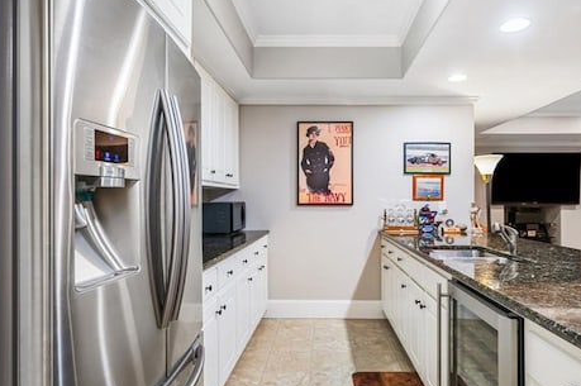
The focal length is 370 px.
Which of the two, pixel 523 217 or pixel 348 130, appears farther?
pixel 523 217

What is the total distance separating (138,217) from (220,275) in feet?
4.34

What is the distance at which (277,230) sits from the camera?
409 centimetres

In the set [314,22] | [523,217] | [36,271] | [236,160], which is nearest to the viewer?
[36,271]

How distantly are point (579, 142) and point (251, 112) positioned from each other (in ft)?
19.0

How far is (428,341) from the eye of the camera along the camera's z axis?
2.09 m

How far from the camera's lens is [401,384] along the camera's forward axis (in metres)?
2.44

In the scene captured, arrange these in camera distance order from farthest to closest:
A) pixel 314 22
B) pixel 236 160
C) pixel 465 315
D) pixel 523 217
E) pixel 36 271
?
pixel 523 217
pixel 236 160
pixel 314 22
pixel 465 315
pixel 36 271

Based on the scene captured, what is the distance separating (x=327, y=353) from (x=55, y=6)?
2.90 meters

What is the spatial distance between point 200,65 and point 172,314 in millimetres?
2276

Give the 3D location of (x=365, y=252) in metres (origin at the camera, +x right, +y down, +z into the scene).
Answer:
(0.82, 0.64, 3.99)

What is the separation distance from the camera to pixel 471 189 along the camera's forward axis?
3.88 meters

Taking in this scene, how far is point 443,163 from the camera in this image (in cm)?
390

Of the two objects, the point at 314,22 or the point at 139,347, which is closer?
the point at 139,347

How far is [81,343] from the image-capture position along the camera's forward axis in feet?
2.70

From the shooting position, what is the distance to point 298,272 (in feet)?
13.3

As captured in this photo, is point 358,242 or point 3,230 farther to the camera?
point 358,242

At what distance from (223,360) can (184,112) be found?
1677 mm

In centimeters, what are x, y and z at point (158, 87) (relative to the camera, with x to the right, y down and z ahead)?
(-37, -30, 111)

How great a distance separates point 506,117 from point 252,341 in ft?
13.3

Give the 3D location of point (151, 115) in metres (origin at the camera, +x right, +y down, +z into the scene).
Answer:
(-0.37, -0.21, 1.07)

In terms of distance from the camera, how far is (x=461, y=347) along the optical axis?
5.09 feet

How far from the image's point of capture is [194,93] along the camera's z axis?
1413 millimetres
